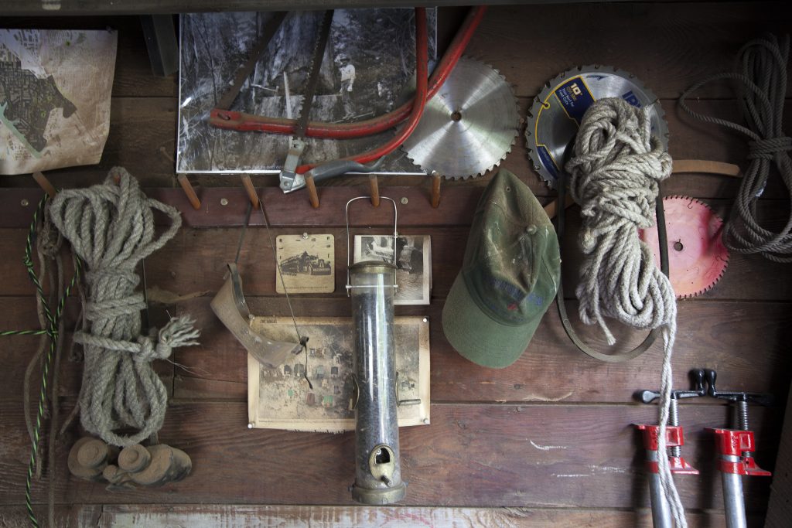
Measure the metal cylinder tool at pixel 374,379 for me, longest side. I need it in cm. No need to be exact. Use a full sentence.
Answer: At its longest, the metal cylinder tool at pixel 374,379 measures roughly 49 cm.
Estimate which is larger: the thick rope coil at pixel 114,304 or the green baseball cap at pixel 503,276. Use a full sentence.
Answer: Of the thick rope coil at pixel 114,304 and the green baseball cap at pixel 503,276, the bigger one in real life is the thick rope coil.
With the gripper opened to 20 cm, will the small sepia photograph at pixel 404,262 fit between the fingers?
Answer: yes
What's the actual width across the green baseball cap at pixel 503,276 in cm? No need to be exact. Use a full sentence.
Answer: To fit around the green baseball cap at pixel 503,276, the fingers should spread 15 cm.
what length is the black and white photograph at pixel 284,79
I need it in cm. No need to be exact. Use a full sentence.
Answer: Lengthwise, the black and white photograph at pixel 284,79 comes in at around 47 cm.
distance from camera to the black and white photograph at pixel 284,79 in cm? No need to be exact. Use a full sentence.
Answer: Relative to the camera, the black and white photograph at pixel 284,79 sits at a depth of 131 cm.
